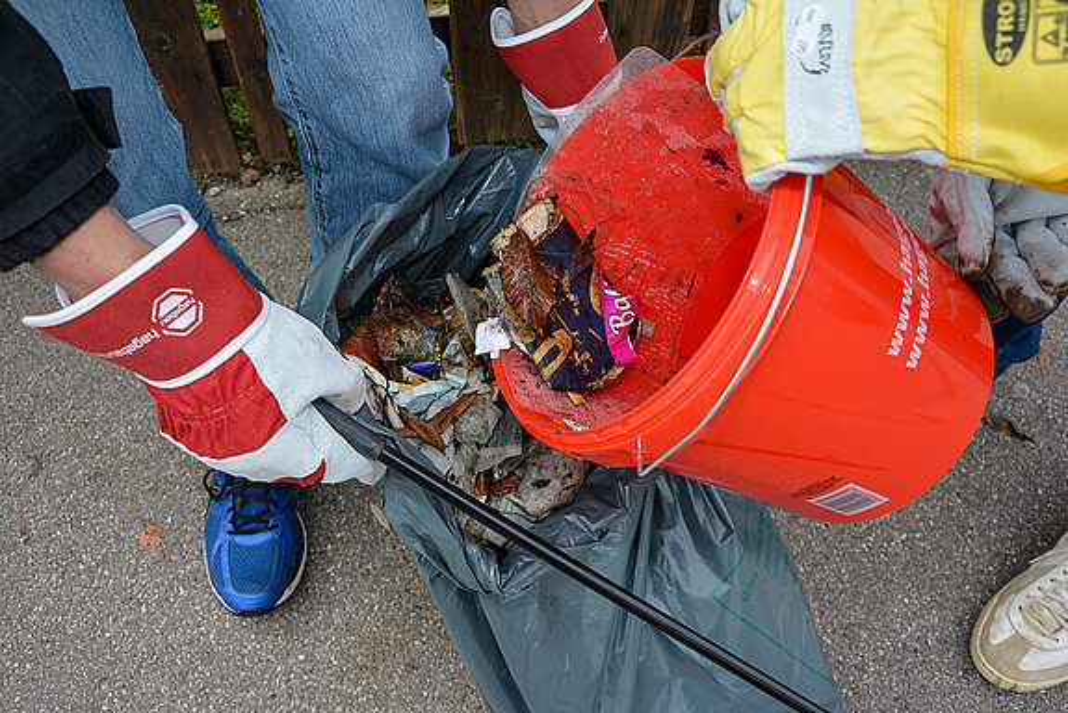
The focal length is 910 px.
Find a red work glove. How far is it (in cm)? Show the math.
Pixel: (218, 359)
Opposite edges: (117, 277), (370, 481)
Span in the image = √((370 - 117)² + (481 - 277)²) = 325 px
Real span ≈ 21.8 cm
Depth = focal length · real span / span in the image = 910 · 21.8 / 325 = 61.0 cm
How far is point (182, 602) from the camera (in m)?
0.922
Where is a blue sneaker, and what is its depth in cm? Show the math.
Pixel: (253, 543)
Opposite edges: (242, 478), (262, 611)
Span in the image = √((262 - 242)² + (611 - 478)²) = 134 px
Real span ≈ 13.5 cm
Depth = focal length · real span / span in the image = 910 · 13.5 / 134 = 91.7 cm
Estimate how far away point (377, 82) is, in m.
0.760
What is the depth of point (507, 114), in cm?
120.1
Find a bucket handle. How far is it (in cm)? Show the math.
Pixel: (756, 340)
Opposite edges: (645, 474), (812, 177)
Span in the image = √((812 - 645)² + (474 - 177)²) = 341 px
Real span ≈ 21.1 cm
Depth = focal length · real span / span in the image = 910 · 21.1 / 341 = 56.3 cm
